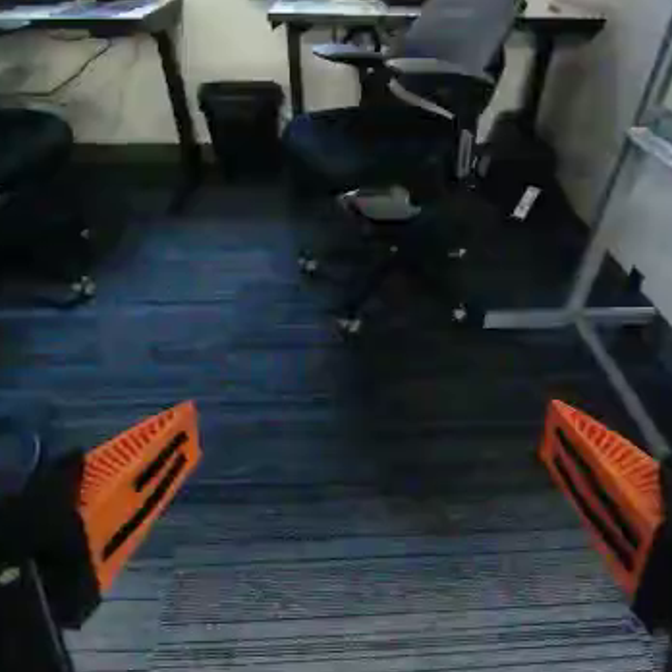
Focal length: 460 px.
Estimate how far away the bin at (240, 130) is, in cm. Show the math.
True size: about 43.9 cm
Edges: (240, 82), (240, 176)
Size in pixels = 176 - 82 = 94 px
Depth = focal length * true size / size in pixels = 460 * 43.9 / 94 = 214.8 cm
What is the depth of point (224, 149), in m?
2.267
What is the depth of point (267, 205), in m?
2.152
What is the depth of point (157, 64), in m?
2.218
